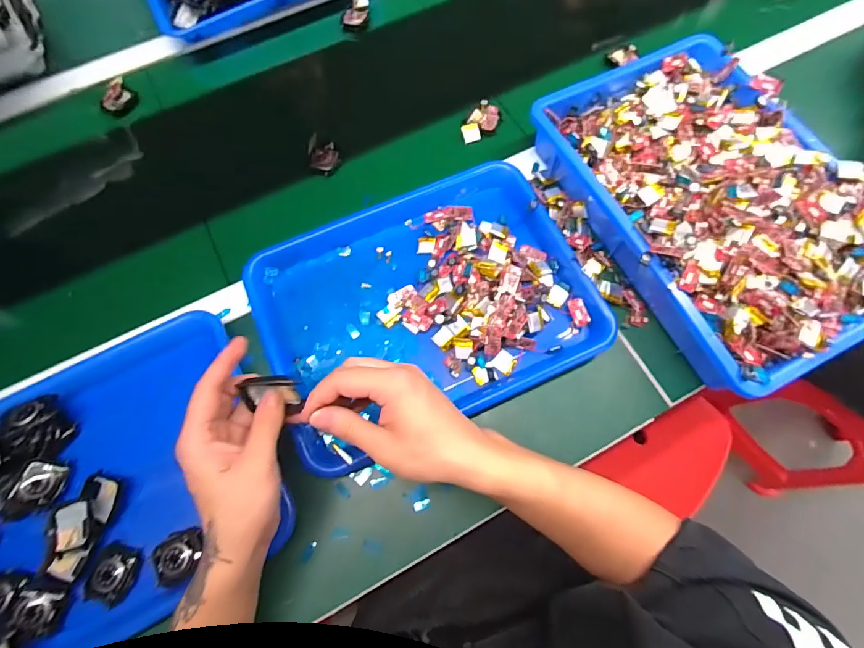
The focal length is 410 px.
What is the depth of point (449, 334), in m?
0.418
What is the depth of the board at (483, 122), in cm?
52.6
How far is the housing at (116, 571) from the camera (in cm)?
36.6
